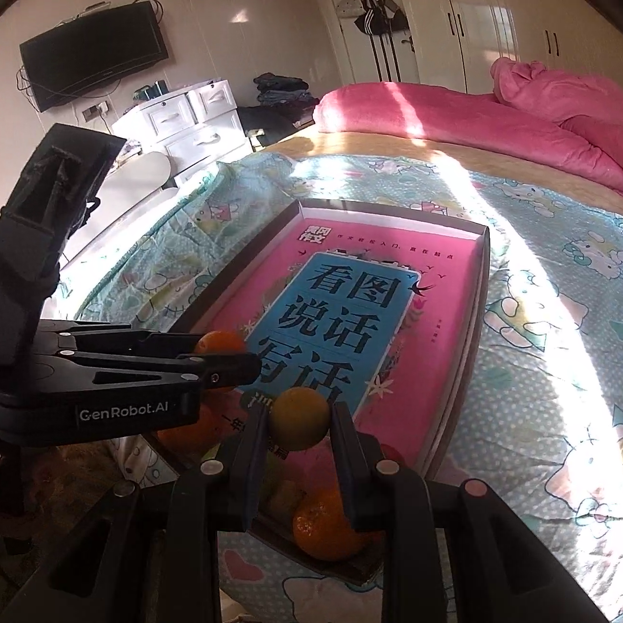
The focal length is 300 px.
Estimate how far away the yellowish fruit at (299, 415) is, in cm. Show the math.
Actual span ≈ 2.7 cm
Edge pixels: (299, 386), (299, 450)
Span in pixels = 450 − 386 = 64 px
Depth = focal length × actual span / span in pixels = 300 × 2.7 / 64 = 12.7 cm
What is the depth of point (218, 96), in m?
1.087
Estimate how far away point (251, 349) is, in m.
0.241
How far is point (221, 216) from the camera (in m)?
0.418
